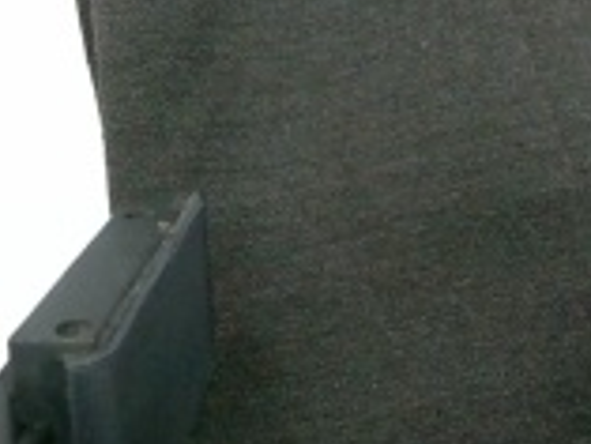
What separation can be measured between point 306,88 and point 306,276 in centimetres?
2.9

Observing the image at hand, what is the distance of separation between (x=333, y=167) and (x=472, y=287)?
27 mm

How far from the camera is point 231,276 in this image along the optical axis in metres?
0.12

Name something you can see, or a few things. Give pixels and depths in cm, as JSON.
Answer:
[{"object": "skirt", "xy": [479, 114], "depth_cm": 12.4}]

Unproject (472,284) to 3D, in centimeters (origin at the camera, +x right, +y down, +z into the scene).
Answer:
(2.6, 0.9, 11.9)

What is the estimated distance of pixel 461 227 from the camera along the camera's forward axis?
4.77 inches

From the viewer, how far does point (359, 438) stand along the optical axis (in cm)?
11.1

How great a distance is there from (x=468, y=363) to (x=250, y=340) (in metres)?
0.03

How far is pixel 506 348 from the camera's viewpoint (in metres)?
0.12

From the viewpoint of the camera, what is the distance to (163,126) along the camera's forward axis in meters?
0.12

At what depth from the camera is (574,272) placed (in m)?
0.12

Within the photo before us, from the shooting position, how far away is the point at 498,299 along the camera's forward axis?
0.392 ft

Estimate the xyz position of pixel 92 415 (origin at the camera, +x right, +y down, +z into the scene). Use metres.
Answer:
(-0.016, 0.016, 0.069)

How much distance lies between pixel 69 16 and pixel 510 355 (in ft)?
0.28

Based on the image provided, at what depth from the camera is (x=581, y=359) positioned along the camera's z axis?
0.12 metres
